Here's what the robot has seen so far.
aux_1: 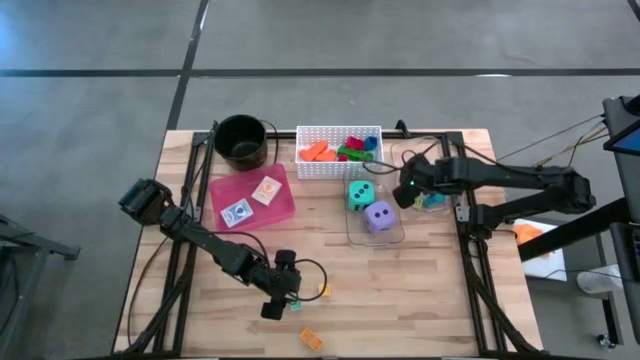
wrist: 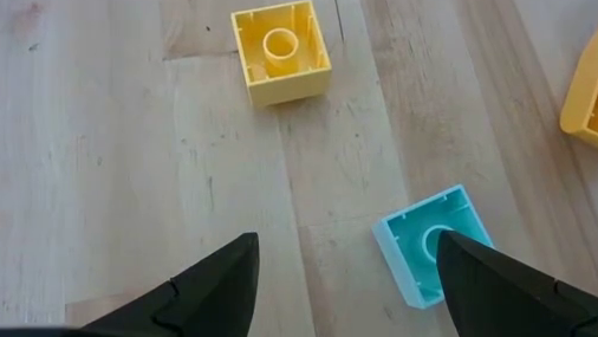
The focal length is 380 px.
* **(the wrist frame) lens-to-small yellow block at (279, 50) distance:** 6 inches
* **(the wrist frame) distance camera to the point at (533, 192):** 6 inches
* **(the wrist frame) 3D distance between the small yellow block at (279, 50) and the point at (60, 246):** 4 inches
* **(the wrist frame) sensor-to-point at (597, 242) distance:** 6 inches
